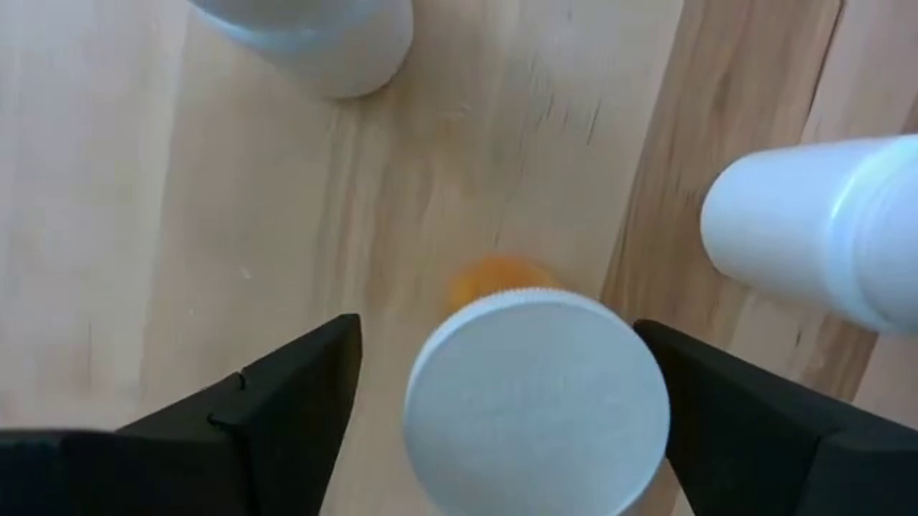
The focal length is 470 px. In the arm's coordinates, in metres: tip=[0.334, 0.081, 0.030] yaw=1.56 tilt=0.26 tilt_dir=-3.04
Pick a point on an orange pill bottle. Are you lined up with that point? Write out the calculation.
Orange pill bottle: at (534, 394)
Where the gripper would land: (505, 342)
Error right in the picture ≈ 0.003 m
Error up in the picture ≈ 0.000 m
Picture right, in the arm's axes = (cos(yaw), sin(yaw)) = (cos(1.56), sin(1.56)) = (0.011, 1.000)
Picture up, in the arm's axes = (-sin(yaw), cos(yaw)) = (-1.000, 0.011)
Move = error right × picture right + error up × picture up = 0.003 × (0.011, 1.000) + 0.000 × (-1.000, 0.011) = (0.000, 0.003) m
New position = tip + move = (0.334, 0.081) + (0.000, 0.003) = (0.334, 0.084) m
Distance to move = √(0.000² + 0.003²) = 0.003 m
Lined up (within 0.02 m)? 0.003 < 0.02, so yes
